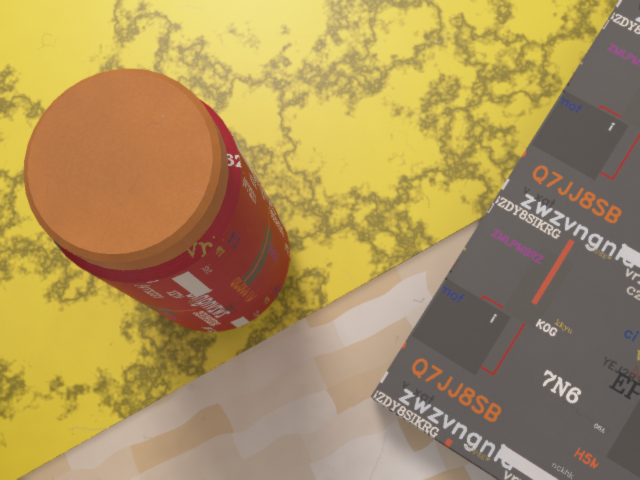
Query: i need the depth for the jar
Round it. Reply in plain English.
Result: Seen from the camera, the jar lies at a depth of 0.28 meters.
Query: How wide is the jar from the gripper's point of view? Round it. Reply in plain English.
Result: The jar measures 0.06 meters across.
